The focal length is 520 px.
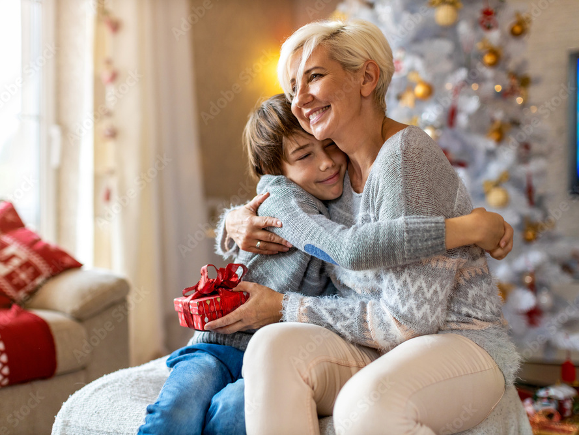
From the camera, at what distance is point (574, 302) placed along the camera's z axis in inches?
102

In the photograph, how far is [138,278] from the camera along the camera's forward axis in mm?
2994

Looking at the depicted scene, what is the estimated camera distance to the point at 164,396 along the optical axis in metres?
1.07

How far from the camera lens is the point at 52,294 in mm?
2126

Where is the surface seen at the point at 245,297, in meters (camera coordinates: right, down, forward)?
(-0.10, 0.19, 1.22)

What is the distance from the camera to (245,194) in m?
3.92

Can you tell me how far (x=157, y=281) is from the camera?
3.02 metres

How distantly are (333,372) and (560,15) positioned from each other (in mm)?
3561

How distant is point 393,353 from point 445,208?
315mm

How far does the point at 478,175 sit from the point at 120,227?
1918 mm

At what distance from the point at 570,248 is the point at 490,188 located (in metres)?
0.64

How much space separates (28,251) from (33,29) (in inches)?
58.4

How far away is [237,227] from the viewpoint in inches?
54.1

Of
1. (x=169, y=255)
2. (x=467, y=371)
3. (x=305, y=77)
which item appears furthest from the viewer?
(x=169, y=255)

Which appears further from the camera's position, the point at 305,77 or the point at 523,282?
the point at 523,282

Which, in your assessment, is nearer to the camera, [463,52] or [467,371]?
[467,371]

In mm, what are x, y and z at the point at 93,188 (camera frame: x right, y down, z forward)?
(-1087, -159, 2867)

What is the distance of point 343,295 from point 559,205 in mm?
2847

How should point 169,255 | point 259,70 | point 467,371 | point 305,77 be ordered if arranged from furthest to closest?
point 259,70, point 169,255, point 305,77, point 467,371

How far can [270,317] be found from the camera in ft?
4.00

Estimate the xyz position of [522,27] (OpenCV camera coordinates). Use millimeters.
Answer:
(1129, -921, 2567)

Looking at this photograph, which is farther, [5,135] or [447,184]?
[5,135]

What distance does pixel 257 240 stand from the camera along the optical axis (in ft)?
4.32
